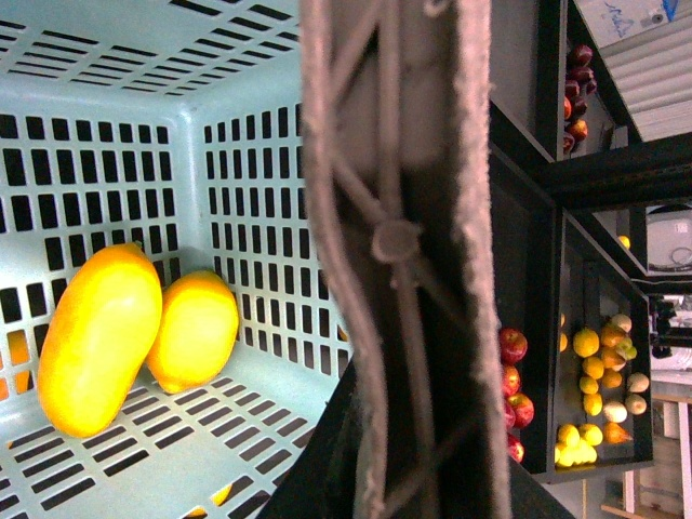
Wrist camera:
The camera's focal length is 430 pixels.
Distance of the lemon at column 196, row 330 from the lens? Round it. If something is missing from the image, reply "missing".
12 inches
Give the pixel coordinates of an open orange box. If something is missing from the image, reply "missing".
missing
